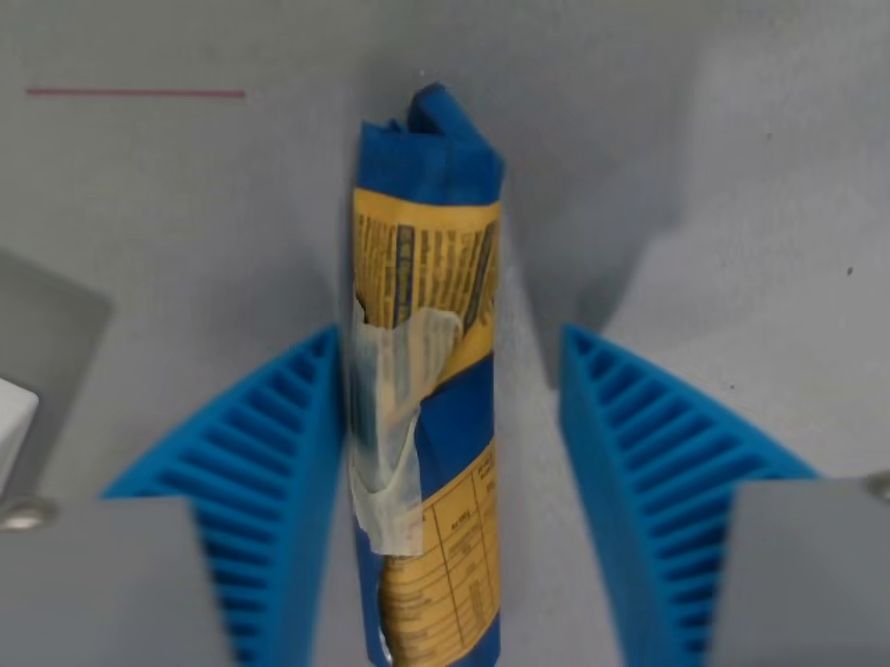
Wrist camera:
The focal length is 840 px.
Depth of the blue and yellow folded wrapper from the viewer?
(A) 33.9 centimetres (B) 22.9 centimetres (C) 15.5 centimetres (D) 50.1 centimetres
(C) 15.5 centimetres

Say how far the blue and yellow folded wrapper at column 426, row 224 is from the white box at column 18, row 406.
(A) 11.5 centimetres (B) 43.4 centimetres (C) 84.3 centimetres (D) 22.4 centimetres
(A) 11.5 centimetres

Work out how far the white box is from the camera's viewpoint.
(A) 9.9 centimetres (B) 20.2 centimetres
(B) 20.2 centimetres

